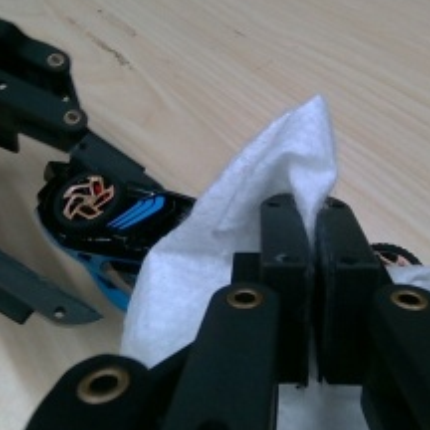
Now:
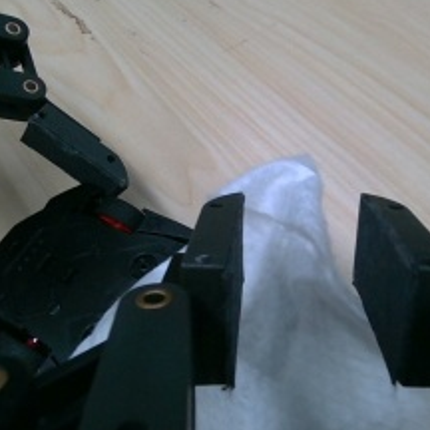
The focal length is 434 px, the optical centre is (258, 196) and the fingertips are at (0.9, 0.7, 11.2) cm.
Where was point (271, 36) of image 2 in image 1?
[294, 57]
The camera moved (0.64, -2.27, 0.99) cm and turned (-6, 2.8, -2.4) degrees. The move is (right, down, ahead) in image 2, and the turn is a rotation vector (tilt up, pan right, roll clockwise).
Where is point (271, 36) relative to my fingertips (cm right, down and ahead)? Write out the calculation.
Same point in image 1: (294, 57)
Lens distortion: small
Corrected for the turn = (294, 57) rotated by (6, -2.8, 2.4) degrees = (281, 7)
Parallax in y = 7 − 36 = -29 px
Pixels from centre = 7 − 196 = -189 px
Depth = (focal length × move down − pixels from centre × move ahead) ÷ parallax = (434 × (-2.27) − (-189) × 0.99) ÷ (-29) = (-985.18 − (-187.11)) ÷ (-29) = -798.07 ÷ (-29) = 27.5 cm
Right of the camera = (x − centre x) × depth ÷ focal length = (271 − 258) × 27.5 ÷ 434 = 0.8 cm
Down from the camera = (y − centre y) × depth ÷ focal length = (36 − 196) × 27.5 ÷ 434 = -10.1 cm
Offset = (right, down, depth) − fingertips = (0.8, -10.1, 27.5) − (0.9, 0.7, 11.2) = (-0.1, -10.8, 16.3) cm
Would the fingertips close on that exact spot? no
